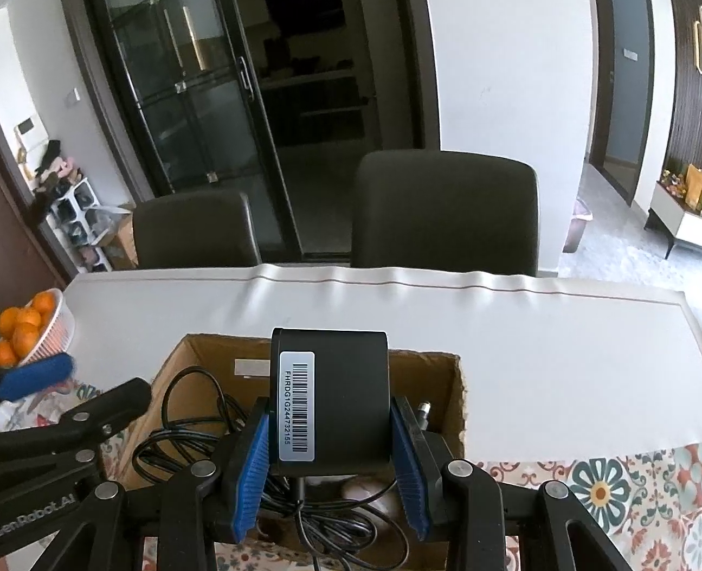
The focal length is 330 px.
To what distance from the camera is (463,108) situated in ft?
3.398

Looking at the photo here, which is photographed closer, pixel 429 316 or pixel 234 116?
pixel 429 316

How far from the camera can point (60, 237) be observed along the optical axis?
149.5 cm

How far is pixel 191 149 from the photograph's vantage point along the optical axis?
4.809 ft

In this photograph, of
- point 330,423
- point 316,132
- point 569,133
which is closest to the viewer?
point 330,423

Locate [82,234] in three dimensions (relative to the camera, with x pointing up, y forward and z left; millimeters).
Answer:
(352, 1491, 1565)

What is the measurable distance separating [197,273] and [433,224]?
0.475 metres

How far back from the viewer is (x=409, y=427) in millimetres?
95

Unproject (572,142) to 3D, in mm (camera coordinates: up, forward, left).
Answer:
(574, 1005, -859)

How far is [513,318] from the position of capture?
42.9cm

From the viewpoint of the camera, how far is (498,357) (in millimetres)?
386

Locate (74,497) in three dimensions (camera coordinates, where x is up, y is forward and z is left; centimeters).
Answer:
(-6.6, 6.3, 8.9)

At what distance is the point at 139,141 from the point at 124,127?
129 mm

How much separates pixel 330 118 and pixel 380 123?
1.844 m

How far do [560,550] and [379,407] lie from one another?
7.7 centimetres

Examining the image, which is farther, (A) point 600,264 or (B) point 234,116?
(A) point 600,264

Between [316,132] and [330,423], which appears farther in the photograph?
[316,132]

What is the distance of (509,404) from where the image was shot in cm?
33.5

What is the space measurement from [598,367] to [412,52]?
1224 millimetres

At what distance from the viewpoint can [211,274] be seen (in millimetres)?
596

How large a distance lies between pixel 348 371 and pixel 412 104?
4.577ft

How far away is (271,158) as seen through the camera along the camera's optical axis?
56.58 inches

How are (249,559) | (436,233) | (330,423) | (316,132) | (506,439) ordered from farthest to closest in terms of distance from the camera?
(316,132) > (436,233) > (506,439) > (249,559) > (330,423)
